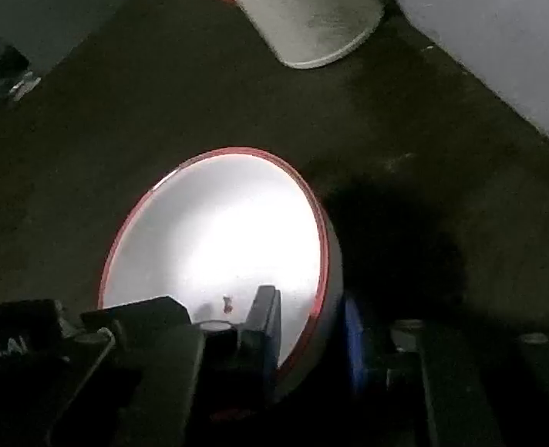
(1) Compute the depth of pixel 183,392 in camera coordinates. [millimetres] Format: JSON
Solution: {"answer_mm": 77}
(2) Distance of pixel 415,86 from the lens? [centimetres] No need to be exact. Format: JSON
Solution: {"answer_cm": 24}
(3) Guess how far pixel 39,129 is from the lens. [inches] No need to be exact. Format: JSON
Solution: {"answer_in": 17}
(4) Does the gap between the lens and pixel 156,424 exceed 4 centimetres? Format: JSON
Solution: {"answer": true}
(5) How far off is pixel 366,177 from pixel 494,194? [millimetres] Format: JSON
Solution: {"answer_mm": 54}
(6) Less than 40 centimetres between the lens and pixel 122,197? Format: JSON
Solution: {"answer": true}
